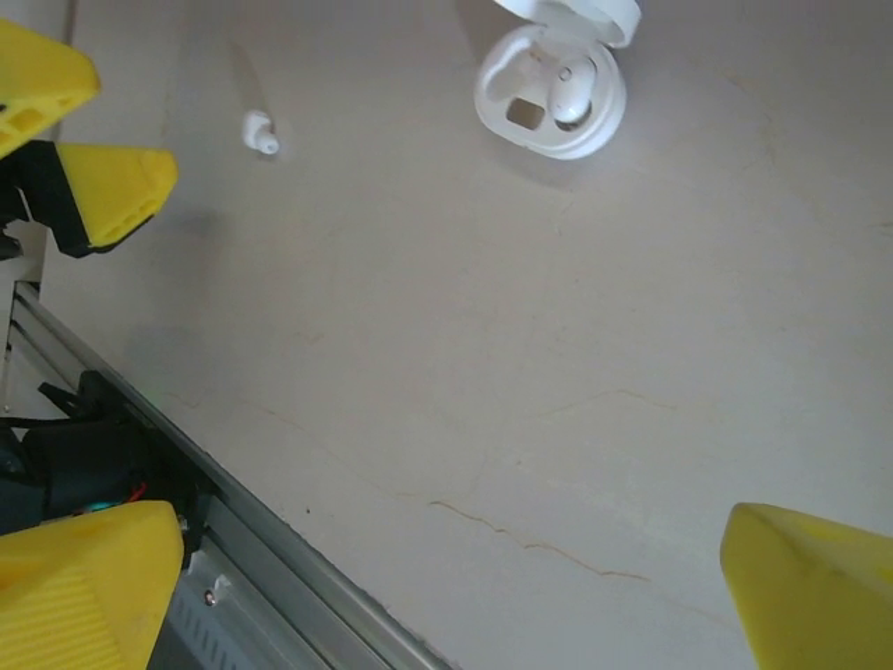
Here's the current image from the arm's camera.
The case at 551,91 — how much sideways and how much up or down to line up? Roughly is fine. Answer in a sentence. The in-plane displacement between the gripper axis and the case at 551,91 amounts to 3 centimetres to the right and 6 centimetres up.
Determine the lateral and vertical displacement of the end effector required to align it with the metal rail at 211,560 in the end effector's frame. Roughly is fine. Answer in a sentence. To face the metal rail at 211,560 head-on, the hand should translate 15 centimetres to the left and 22 centimetres down.
Measured only along the gripper's pointing direction, how far away from the fingertips is the metal rail at 211,560? Roughly is fine. Answer in a sentence. Counting only the direction the gripper points, the metal rail at 211,560 is ahead of the jaw tips by 18 centimetres.
Estimate how far from the lens the case at 551,91 is. Roughly is fine. Answer in a sentence. The case at 551,91 is at a depth of 19 centimetres.
